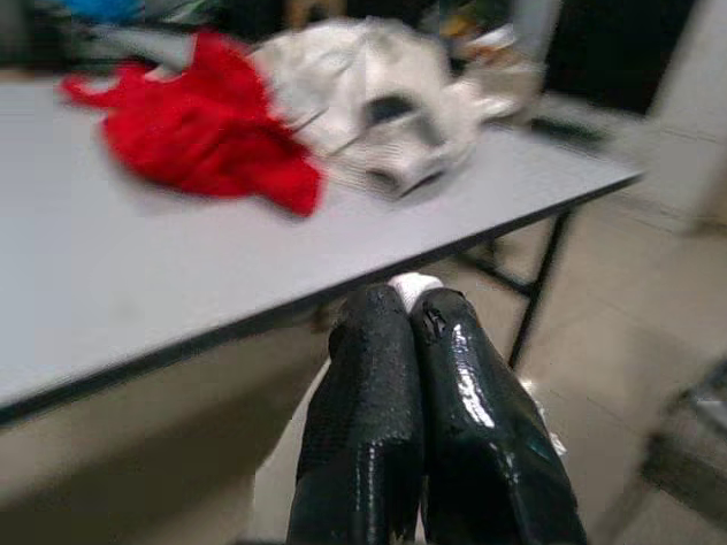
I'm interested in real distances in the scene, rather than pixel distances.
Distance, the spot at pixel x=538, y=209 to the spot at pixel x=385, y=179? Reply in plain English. 7.1 in or so.
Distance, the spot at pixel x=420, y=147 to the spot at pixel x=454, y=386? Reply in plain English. 19.5 in or so.
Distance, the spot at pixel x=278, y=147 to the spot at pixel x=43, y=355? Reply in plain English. 11.3 in or so.
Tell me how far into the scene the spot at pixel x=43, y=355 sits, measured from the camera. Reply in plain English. The depth is 9.7 in.
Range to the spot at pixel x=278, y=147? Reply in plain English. 18.3 in, roughly.
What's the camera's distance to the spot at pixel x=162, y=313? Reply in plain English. The spot at pixel x=162, y=313 sits about 11.4 in away.
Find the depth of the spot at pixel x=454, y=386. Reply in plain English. Somewhere near 2.5 in.
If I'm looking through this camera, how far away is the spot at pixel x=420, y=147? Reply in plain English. It's about 20.9 in away.
